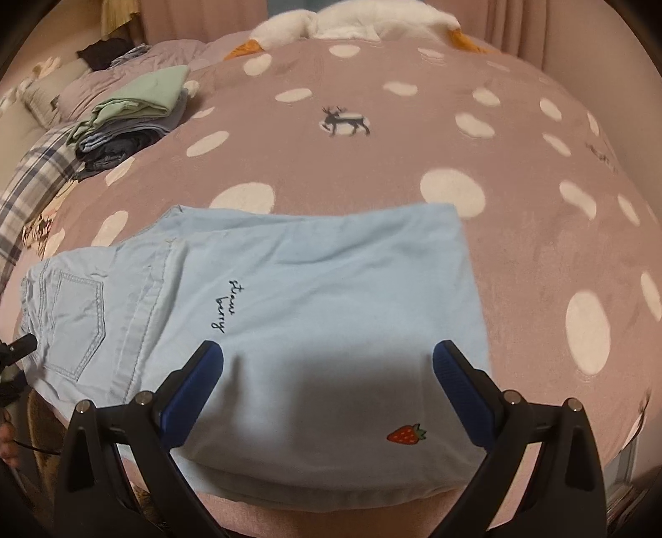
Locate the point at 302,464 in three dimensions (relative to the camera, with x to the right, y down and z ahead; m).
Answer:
(-0.015, 0.102, 0.104)

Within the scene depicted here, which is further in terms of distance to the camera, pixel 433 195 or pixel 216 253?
pixel 433 195

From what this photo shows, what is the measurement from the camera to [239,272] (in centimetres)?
17.0

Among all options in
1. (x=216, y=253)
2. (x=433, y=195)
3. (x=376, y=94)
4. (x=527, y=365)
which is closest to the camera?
(x=527, y=365)

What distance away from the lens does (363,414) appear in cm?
11.8

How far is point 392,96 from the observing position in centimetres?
36.4

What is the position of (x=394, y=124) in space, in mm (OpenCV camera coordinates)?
(85, -196, 300)

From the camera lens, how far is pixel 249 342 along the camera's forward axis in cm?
14.6

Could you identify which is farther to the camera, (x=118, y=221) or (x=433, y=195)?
(x=118, y=221)

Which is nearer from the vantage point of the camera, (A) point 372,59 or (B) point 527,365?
(B) point 527,365

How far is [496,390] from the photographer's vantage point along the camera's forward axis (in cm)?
6.7

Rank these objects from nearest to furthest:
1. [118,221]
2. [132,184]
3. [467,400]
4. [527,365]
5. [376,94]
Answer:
[467,400] → [527,365] → [118,221] → [132,184] → [376,94]

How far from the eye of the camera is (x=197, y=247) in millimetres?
180

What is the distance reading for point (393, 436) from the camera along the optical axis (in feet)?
0.357

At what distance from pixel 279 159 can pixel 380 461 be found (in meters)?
0.286

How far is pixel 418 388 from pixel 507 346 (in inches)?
2.73

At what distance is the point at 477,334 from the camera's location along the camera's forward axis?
137mm

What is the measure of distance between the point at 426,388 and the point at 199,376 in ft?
0.372

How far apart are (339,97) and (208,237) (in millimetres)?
349

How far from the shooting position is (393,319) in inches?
5.86

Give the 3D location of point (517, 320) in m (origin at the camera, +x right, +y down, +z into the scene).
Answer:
(0.130, 0.036, 0.141)

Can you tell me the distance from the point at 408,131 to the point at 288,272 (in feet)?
0.826
